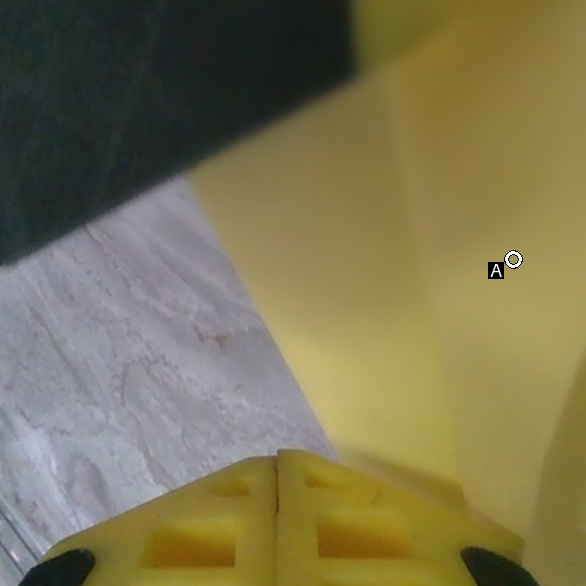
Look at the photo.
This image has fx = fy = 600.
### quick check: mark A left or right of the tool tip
right

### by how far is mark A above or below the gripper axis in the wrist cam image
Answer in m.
up 0.034 metres

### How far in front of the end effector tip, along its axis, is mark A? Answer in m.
0.010 metres

